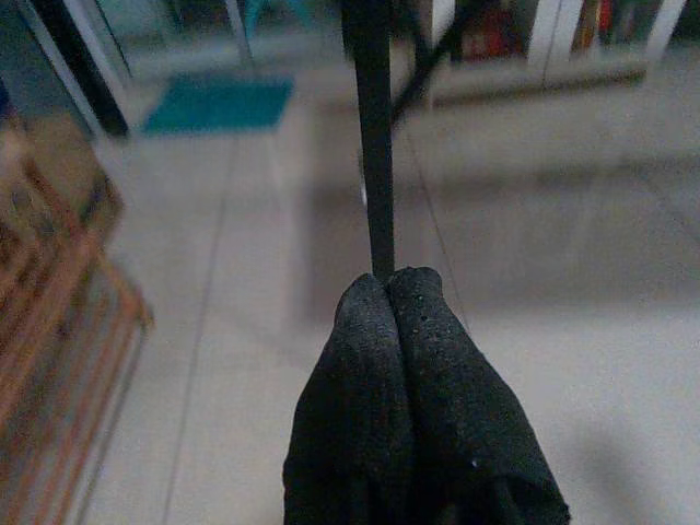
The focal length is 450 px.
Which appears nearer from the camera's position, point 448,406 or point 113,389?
point 448,406

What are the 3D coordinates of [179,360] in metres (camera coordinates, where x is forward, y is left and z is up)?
(0.914, 0.354, -0.208)

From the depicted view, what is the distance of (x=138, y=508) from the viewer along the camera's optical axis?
0.74 metres

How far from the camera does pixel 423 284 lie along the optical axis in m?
0.09

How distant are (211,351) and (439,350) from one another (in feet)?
3.03

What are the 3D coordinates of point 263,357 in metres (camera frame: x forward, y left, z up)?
(0.898, 0.179, -0.198)

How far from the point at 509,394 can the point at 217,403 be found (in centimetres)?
87.3

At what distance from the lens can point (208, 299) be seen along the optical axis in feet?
3.30

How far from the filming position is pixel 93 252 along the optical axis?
0.81 m

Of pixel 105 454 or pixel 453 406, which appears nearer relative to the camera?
pixel 453 406

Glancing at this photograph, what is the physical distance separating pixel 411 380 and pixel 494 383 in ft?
0.04

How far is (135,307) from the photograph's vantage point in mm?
990

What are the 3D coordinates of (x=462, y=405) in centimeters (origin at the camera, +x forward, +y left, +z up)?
(5.8, -1.5, -1.9)

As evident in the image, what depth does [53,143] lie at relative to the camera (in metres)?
1.00

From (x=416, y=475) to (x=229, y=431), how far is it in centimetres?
84.0

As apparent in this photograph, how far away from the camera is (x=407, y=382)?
65 millimetres

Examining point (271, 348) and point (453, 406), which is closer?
point (453, 406)

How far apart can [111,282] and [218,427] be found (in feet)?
1.50

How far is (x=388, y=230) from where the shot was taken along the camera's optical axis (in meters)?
0.50

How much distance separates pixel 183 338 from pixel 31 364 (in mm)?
301

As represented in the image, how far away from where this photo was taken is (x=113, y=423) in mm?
843
